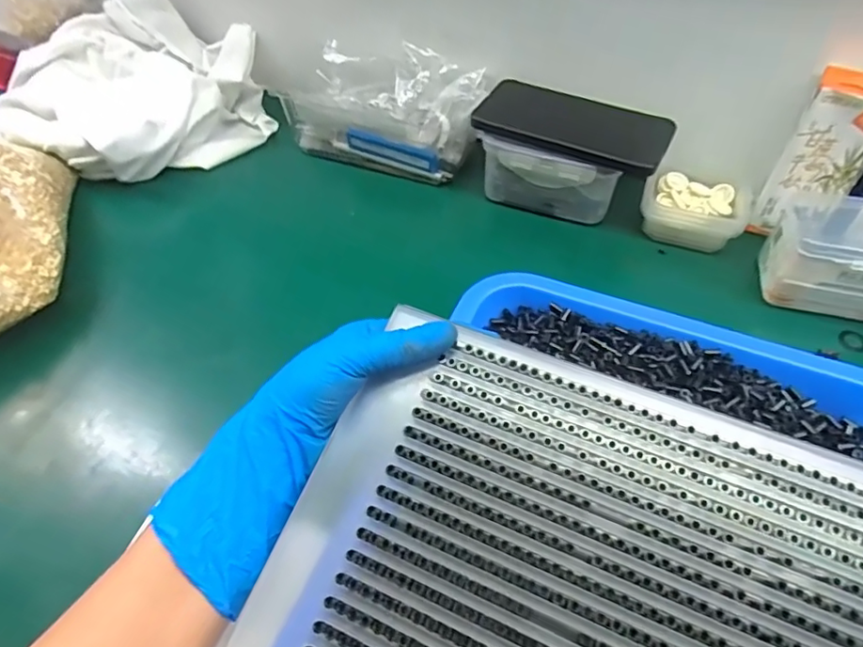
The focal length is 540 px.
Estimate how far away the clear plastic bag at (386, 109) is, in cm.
53.2
